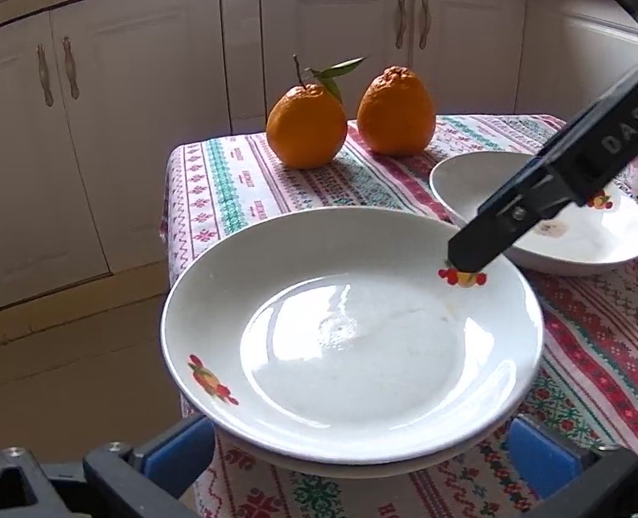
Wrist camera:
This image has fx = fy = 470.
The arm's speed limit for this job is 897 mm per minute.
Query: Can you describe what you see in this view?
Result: Shallow white dishes with small fruit designs sit on a table with a patterned cloth, and two orange citrus fruits stand behind them, one with a leaf attached. Pale cupboard doors are in the background. Dark gripper parts with blue pads show at the bottom, and another black tool-like part reaches in from the right.
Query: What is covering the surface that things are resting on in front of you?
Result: It is covered by a patterned cloth with red, green and white bands.
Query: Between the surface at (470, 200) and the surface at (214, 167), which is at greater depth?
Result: Comparing how far the surface at (470, 200) and the surface at (214, 167) are from the camera, the farther is the surface at (214, 167).
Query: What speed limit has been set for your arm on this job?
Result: The arm's speed limit is 897 mm per minute.
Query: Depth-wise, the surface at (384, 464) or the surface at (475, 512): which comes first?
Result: Of the surface at (384, 464) and the surface at (475, 512), nearest the camera position is the surface at (384, 464).
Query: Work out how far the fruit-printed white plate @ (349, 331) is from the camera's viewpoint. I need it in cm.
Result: The camera sees the fruit-printed white plate @ (349, 331) at a depth of 23.8 cm.
